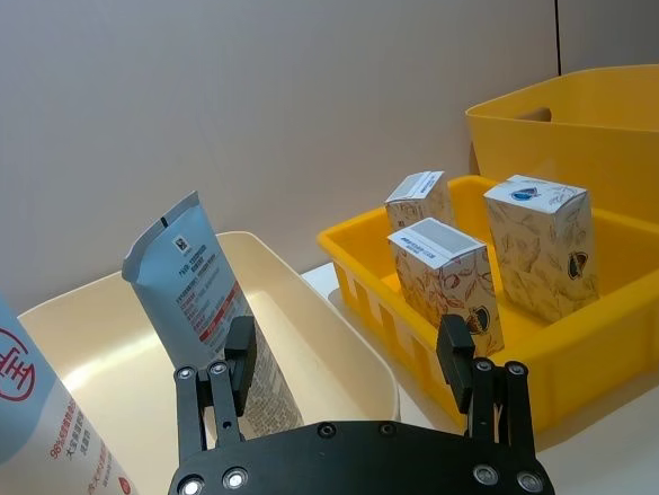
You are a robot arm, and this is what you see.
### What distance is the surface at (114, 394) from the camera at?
39.7 cm

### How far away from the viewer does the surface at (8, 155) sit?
38.5 cm

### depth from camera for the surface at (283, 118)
45.9 cm

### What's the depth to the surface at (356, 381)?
28.9 cm

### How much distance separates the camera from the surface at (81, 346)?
43.7 cm

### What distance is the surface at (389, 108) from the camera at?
49.6 cm

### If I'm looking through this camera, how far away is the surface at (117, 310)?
44.5 cm

